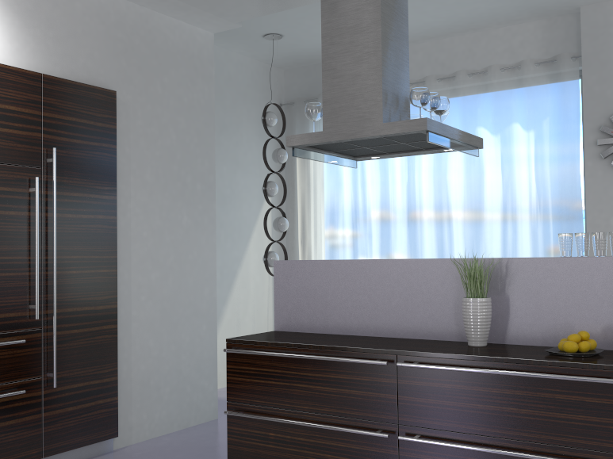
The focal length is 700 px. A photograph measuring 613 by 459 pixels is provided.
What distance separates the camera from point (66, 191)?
14.9ft

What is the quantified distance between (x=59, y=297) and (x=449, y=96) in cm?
431

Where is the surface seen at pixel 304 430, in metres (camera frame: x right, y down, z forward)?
(-0.01, 1.07, 3.75)

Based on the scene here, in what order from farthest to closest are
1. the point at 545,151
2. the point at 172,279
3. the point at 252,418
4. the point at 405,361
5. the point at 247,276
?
the point at 247,276 → the point at 545,151 → the point at 172,279 → the point at 252,418 → the point at 405,361

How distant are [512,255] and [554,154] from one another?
1008mm

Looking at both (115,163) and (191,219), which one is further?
(191,219)

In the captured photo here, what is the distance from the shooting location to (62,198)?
453 centimetres

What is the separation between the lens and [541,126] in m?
6.48

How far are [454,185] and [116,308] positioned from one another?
3601 millimetres

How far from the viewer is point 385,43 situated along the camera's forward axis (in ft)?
13.8

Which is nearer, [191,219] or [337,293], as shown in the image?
[337,293]

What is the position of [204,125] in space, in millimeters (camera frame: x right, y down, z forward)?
(-837, -850, 5765)

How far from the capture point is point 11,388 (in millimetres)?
4188

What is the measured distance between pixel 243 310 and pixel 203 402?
1.90 meters

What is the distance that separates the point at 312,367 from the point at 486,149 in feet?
12.5

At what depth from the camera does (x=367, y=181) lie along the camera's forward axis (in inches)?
296

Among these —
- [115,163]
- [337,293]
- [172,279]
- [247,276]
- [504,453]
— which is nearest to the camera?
[504,453]

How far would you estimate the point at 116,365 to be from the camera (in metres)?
4.85

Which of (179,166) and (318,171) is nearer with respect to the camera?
(179,166)

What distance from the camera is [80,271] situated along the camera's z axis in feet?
15.2

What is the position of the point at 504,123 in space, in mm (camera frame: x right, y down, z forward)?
(1881, -1008, 6663)

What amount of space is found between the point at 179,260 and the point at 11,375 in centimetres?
162

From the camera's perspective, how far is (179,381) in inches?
214
